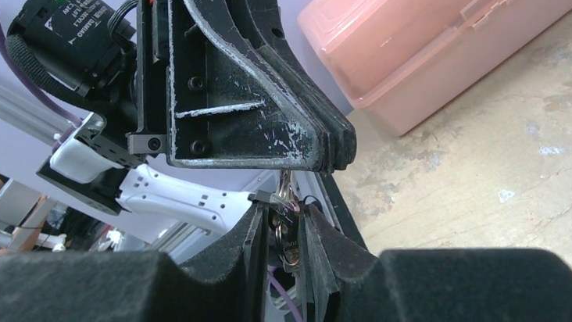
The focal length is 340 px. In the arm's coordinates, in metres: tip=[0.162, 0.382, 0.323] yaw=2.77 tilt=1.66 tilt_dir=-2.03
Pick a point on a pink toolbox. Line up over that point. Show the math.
Pink toolbox: at (427, 11)
Going straight down, the gripper lands at: (284, 199)
Offset right in the image ~ 0.112 m
Offset up in the image ~ 0.330 m
Image right, in the arm's axes = (cos(yaw), sin(yaw)) = (cos(2.77), sin(2.77)) = (-0.932, 0.363)
Image up, in the arm's axes = (-sin(yaw), cos(yaw)) = (-0.363, -0.932)
Move = offset right * image right + offset up * image up = 0.112 * (-0.932, 0.363) + 0.330 * (-0.363, -0.932) = (-0.224, -0.267) m
Goal = tip + move = (0.162, 0.382) + (-0.224, -0.267) = (-0.062, 0.115) m
Distance to move = sqrt((-0.224)**2 + (-0.267)**2) = 0.349 m
Lined up already (within 0.02 m)? 0.349 >= 0.02, so no
